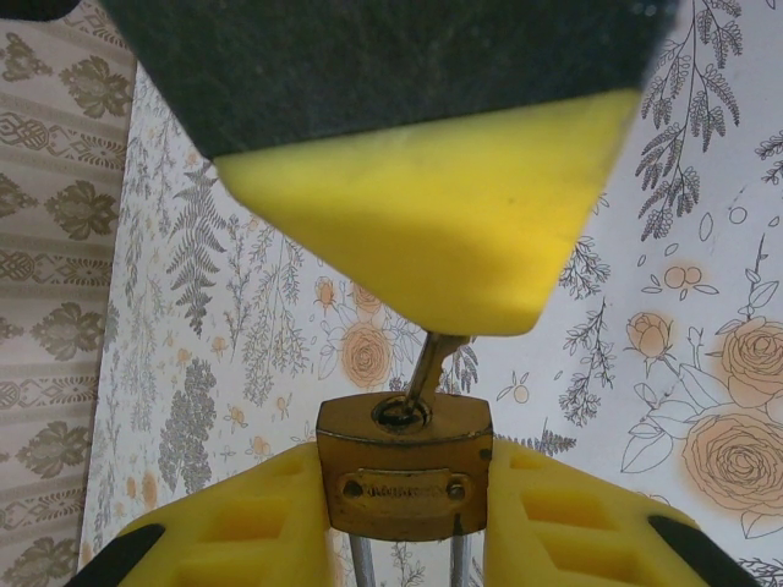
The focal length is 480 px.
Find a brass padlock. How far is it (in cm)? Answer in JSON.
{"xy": [406, 476], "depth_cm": 7.7}
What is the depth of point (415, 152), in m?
0.036
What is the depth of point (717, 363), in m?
0.188
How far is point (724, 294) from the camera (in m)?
0.187
